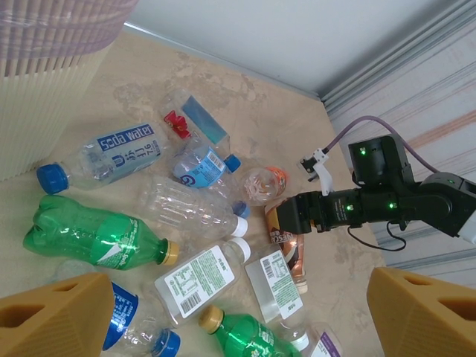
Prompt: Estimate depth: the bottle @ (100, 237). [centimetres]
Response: 29.8 centimetres

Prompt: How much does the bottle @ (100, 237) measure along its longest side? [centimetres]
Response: 15.8 centimetres

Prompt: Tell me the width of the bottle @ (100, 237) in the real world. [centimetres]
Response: 5.6 centimetres

